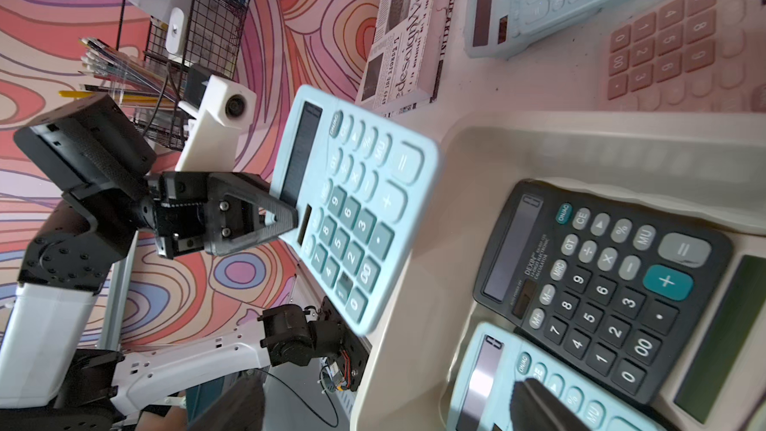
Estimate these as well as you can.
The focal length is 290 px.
I need the offset from my fingertips to the light blue calculator located at [356, 168] along my own left/right, up/down and forward/back axes. Measure in mm. Roughly is fine. Answer: 27 left / 36 up / 132 forward
I need the offset from my fingertips to the pink calculator located at [722, 50] along my own left/right, up/down and forward/back axes. Measure in mm. Roughly is fine. Answer: 229 right / 103 up / 172 forward
What distance lies between the black calculator located at [602, 273] and the tips of the gripper (mm)? Roughly is fine. Digits only. Answer: 201
